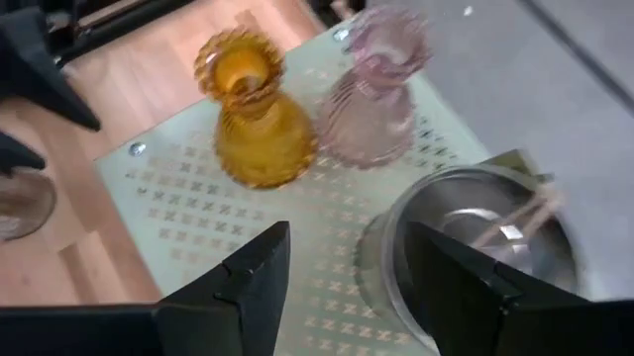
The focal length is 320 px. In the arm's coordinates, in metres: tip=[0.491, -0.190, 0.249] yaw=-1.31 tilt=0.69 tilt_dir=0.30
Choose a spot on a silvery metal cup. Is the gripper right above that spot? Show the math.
Silvery metal cup: at (451, 203)
Where the gripper would land: (344, 258)
Error right in the image ~ 0.040 m
Error up in the image ~ 0.014 m
Image right, in the arm's axes = (cos(yaw), sin(yaw)) = (cos(-1.31), sin(-1.31)) = (0.258, -0.966)
Image up, in the arm's axes = (-sin(yaw), cos(yaw)) = (0.966, 0.258)
Move = error right * image right + error up * image up = 0.040 * (0.258, -0.966) + 0.014 * (0.966, 0.258) = (0.024, -0.035) m
New position = tip + move = (0.491, -0.190) + (0.024, -0.035) = (0.515, -0.225) m
Distance to move = sqrt(0.024**2 + (-0.035)**2) = 0.042 m
Lined up (within 0.02 m)? 0.042 >= 0.02, so no
